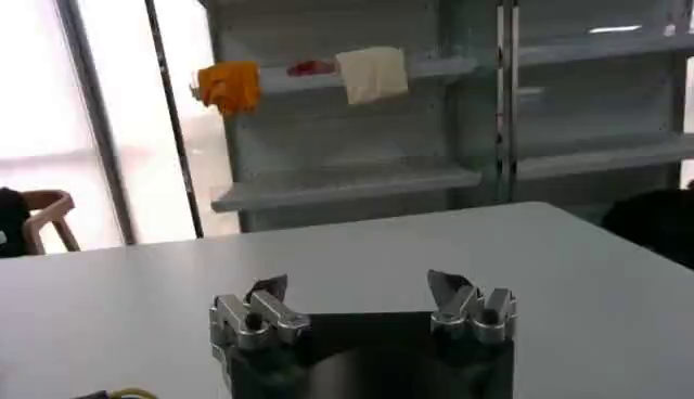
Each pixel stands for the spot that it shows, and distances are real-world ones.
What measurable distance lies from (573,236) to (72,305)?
2.220ft

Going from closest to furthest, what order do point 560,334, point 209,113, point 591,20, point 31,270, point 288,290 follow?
point 560,334
point 288,290
point 31,270
point 591,20
point 209,113

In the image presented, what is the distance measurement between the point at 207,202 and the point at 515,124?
140.9 cm

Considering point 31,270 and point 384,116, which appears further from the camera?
point 384,116

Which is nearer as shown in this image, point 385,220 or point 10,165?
point 385,220

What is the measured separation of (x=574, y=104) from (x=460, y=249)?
134.8 cm

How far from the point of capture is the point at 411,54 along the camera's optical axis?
1456mm

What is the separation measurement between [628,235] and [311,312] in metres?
1.494

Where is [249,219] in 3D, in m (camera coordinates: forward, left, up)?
(1.571, 0.443, -0.057)

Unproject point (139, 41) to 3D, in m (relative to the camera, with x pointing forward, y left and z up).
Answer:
(1.609, 0.960, 0.745)

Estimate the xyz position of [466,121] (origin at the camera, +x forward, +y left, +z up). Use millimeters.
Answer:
(1406, -453, 331)

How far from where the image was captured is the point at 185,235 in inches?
72.52

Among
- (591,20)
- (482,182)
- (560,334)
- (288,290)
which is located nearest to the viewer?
(560,334)

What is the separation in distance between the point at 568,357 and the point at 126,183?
1.996 m

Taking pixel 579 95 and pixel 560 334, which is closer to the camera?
pixel 560 334

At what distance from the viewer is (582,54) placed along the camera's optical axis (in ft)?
3.598

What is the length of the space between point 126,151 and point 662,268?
2.002 meters

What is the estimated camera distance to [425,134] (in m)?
1.508

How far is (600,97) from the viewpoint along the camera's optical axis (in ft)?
4.855

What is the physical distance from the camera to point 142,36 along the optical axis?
160.4 centimetres

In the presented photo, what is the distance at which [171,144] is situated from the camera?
172.2cm

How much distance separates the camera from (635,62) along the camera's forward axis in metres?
1.446

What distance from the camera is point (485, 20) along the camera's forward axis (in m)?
1.060
